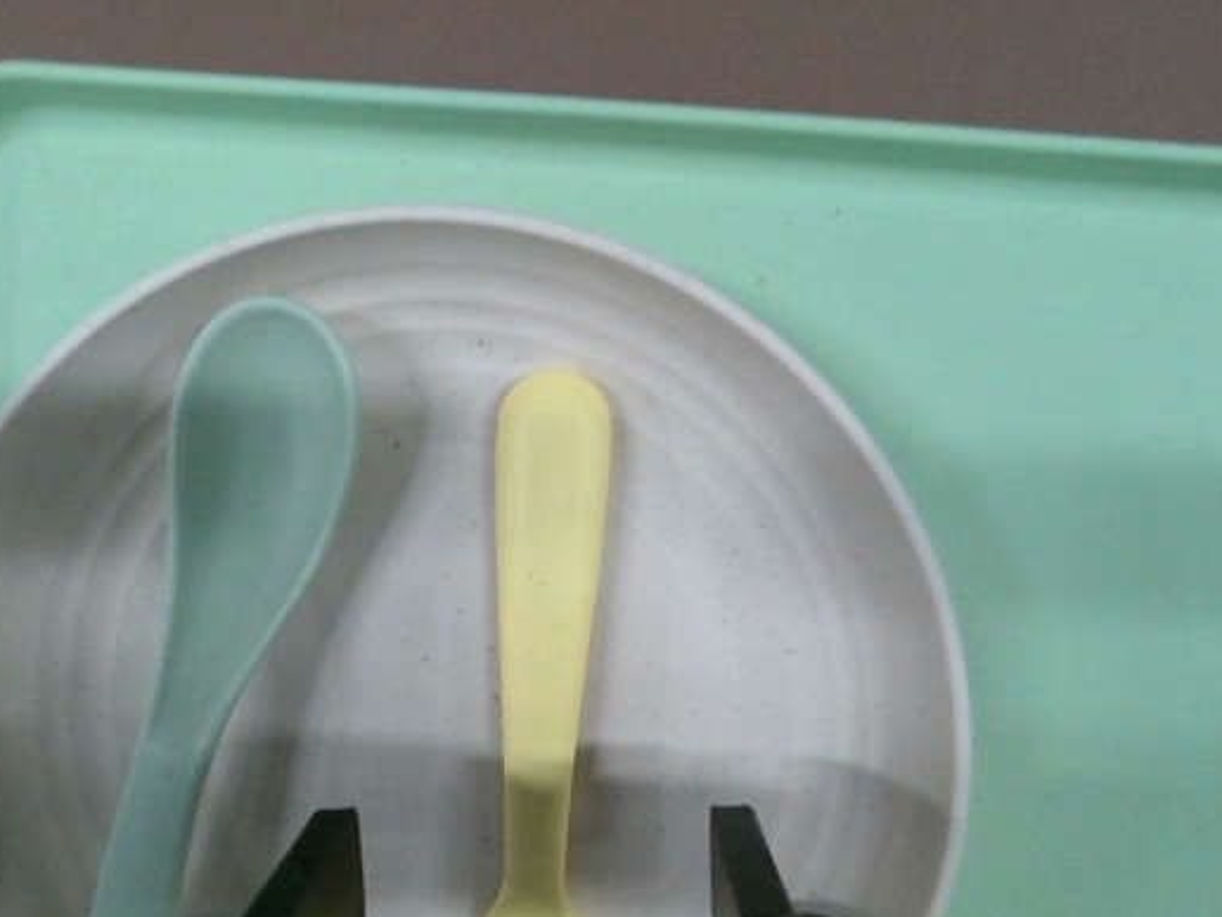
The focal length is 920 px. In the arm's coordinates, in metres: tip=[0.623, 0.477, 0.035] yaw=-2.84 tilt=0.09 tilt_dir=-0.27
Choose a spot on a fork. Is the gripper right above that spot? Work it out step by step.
Fork: pixel (545, 652)
Where the gripper would land: (546, 808)
Gap right in the image ≈ 0.000 m
Gap up in the image ≈ 0.030 m
Image right, in the arm's axes = (cos(yaw), sin(yaw)) = (cos(-2.84), sin(-2.84)) = (-0.955, -0.297)
Image up, in the arm's axes = (-sin(yaw), cos(yaw)) = (0.297, -0.955)
Move = gap right · image right + gap up · image up = 0.000 · (-0.955, -0.297) + 0.030 · (0.297, -0.955) = (0.009, -0.029) m
Goal = tip + move = (0.623, 0.477) + (0.009, -0.029) = (0.632, 0.448) m
Length of the move = √(0.009² + (-0.029)²) = 0.030 m
Lined up (within 0.02 m)? 0.030 ≥ 0.02, so no
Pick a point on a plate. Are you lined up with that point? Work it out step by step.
Plate: pixel (780, 558)
Where the gripper would land: (546, 808)
Gap right in the image ≈ 0.046 m
Gap up in the image ≈ 0.048 m
Image right, in the arm's axes = (cos(yaw), sin(yaw)) = (cos(-2.84), sin(-2.84)) = (-0.955, -0.297)
Image up, in the arm's axes = (-sin(yaw), cos(yaw)) = (0.297, -0.955)
Move = gap right · image right + gap up · image up = 0.046 · (-0.955, -0.297) + 0.048 · (0.297, -0.955) = (-0.030, -0.060) m
Goal = tip + move = (0.623, 0.477) + (-0.030, -0.060) = (0.593, 0.417) m
Length of the move = √((-0.030)² + (-0.060)²) = 0.067 m
Lined up (within 0.02 m)? 0.067 ≥ 0.02, so no
